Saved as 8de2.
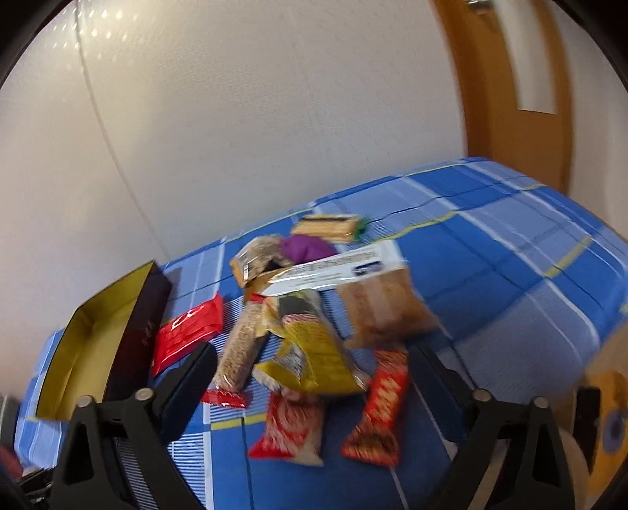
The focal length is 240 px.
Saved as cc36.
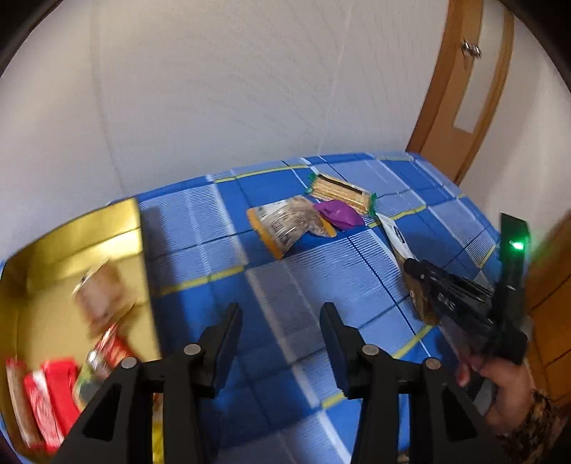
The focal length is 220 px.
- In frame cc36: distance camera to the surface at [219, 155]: 13.5 in
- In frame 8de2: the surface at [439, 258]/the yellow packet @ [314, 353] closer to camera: the yellow packet @ [314, 353]
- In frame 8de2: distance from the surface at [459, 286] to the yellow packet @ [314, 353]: 5.8 in
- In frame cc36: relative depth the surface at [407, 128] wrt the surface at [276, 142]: 4.7 in
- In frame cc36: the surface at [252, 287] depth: 8.2 in
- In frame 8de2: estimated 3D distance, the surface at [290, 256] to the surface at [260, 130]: 10.4 in
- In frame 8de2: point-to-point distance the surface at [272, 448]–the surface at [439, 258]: 8.9 in
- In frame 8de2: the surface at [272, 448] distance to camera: 4.6 in
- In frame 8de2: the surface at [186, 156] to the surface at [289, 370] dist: 15.9 in
